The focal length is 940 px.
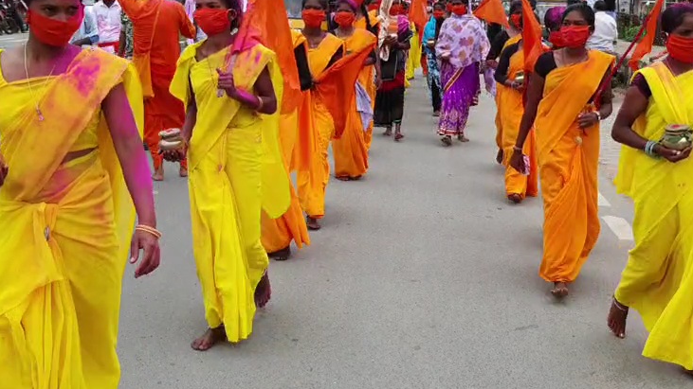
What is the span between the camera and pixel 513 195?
810 centimetres

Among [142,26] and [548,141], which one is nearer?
[548,141]

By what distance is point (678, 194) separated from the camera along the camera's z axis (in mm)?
4101

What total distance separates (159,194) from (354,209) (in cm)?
173

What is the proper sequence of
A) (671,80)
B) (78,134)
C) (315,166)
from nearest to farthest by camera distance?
1. (78,134)
2. (671,80)
3. (315,166)

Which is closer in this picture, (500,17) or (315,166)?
(315,166)

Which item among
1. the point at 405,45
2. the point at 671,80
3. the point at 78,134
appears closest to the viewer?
the point at 78,134

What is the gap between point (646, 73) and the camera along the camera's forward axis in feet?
13.8

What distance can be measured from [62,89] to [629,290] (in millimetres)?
2782

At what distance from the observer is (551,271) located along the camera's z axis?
5448mm

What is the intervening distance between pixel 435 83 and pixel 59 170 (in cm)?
1053

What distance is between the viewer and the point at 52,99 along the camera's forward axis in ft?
9.72

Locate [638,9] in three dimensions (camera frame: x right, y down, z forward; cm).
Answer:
(1092, -691, 3449)

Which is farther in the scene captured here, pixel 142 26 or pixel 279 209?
pixel 142 26

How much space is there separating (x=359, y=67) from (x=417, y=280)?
291cm

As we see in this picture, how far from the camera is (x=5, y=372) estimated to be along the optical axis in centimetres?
287

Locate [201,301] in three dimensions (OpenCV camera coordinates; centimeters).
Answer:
(-82, 60, 539)

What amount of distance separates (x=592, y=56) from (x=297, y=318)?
2.28 meters

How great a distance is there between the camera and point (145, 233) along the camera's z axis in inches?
122

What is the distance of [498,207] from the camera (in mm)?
7910

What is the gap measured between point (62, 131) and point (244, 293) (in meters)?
1.73

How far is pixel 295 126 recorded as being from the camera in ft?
22.1

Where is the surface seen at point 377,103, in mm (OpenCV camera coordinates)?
(388, -1124, 11560)
